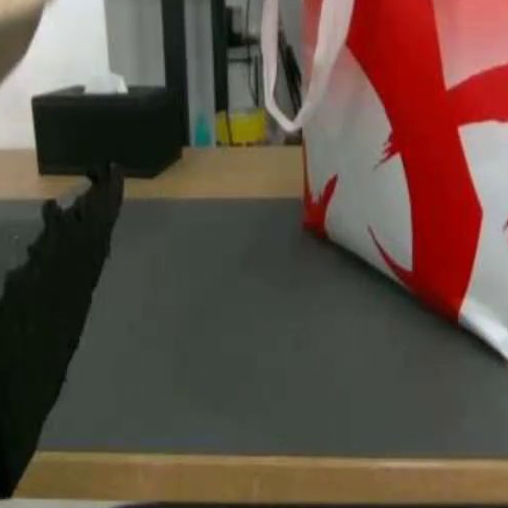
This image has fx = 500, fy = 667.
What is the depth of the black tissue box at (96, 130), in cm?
76.9
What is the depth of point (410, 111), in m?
0.362
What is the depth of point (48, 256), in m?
0.089
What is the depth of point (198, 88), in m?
1.162
